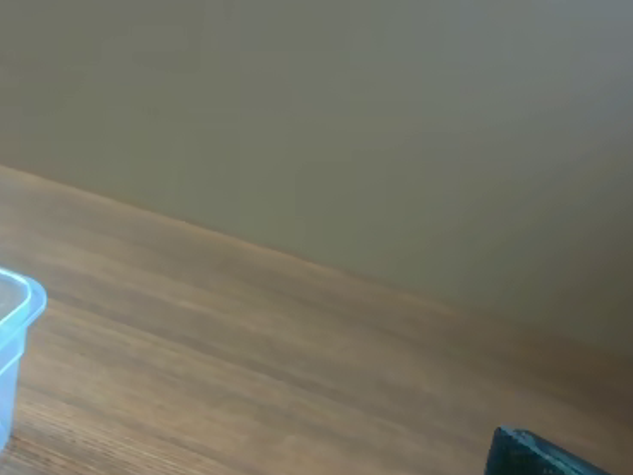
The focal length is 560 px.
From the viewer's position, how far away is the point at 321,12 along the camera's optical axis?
21.76 inches

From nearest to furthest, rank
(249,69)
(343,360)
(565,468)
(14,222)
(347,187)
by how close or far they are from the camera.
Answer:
(565,468)
(343,360)
(14,222)
(249,69)
(347,187)

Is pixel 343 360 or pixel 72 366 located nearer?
pixel 72 366

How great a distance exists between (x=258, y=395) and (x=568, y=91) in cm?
40.6

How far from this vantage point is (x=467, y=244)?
24.72 inches

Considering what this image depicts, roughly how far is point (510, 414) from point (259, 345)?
216mm

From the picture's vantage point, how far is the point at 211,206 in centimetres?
63.9

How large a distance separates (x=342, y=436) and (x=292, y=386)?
0.055m

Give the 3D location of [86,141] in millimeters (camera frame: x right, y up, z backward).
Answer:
(-270, 113, -624)

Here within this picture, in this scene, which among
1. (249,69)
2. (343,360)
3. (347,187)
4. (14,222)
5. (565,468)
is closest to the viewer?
(565,468)

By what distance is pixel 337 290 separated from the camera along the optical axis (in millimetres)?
598

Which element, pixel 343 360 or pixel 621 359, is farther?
pixel 621 359

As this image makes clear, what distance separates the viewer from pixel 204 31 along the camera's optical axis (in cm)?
56.8

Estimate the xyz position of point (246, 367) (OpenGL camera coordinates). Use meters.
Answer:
(-0.056, -0.102, -0.430)

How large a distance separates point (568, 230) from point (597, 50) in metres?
0.176

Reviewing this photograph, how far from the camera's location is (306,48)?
56.6 centimetres

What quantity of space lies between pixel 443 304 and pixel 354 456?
29.9 centimetres

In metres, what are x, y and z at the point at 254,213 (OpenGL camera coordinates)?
(-0.072, 0.027, -0.637)

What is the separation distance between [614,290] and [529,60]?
0.261m

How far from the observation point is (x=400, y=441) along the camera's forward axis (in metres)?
0.408

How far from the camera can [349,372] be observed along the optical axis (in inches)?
18.39

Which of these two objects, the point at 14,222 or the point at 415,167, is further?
the point at 415,167

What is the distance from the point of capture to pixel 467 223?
0.619 metres
